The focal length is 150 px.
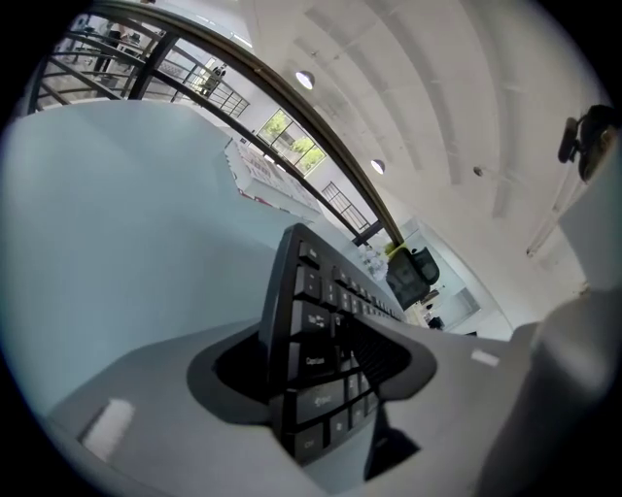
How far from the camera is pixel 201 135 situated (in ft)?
0.726

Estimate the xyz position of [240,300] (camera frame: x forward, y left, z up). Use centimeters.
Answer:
(11.1, 6.0, -4.6)

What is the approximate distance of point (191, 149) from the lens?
172 mm

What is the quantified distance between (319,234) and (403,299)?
1032 mm

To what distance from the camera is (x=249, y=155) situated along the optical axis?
25.2 cm

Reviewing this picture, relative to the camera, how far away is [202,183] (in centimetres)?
15.5

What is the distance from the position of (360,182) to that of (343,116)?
210.21 inches

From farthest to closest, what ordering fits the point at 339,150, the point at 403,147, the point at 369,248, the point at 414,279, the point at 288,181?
the point at 403,147 → the point at 414,279 → the point at 369,248 → the point at 339,150 → the point at 288,181

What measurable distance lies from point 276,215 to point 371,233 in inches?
30.11

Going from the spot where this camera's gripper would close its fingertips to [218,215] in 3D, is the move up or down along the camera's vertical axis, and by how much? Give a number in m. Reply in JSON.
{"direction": "up", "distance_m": 0.088}

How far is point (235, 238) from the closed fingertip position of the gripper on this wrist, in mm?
119

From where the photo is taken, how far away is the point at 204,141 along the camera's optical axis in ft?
0.716

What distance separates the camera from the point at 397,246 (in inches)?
39.88

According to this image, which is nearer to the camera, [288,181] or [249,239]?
[249,239]

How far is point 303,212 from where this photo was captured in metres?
0.345

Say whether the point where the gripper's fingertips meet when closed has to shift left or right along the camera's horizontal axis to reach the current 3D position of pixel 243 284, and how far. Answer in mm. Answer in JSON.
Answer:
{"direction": "left", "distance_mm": 71}

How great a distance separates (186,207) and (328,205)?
644 mm

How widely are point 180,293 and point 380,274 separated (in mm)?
620

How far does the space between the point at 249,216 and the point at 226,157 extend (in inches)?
6.78

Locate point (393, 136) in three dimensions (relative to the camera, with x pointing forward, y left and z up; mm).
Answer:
(3181, -2209, 3018)

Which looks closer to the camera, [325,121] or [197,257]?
[197,257]

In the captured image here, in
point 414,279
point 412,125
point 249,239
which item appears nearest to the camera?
point 249,239

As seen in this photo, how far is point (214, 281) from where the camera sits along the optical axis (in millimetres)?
103

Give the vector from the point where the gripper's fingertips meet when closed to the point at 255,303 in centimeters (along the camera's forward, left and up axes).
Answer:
(1.0, 5.9, 0.2)

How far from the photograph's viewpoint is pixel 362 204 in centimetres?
470.4

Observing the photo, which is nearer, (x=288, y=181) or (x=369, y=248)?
(x=288, y=181)

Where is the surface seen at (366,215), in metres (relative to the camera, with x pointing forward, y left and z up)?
(4.540, -1.750, 0.959)
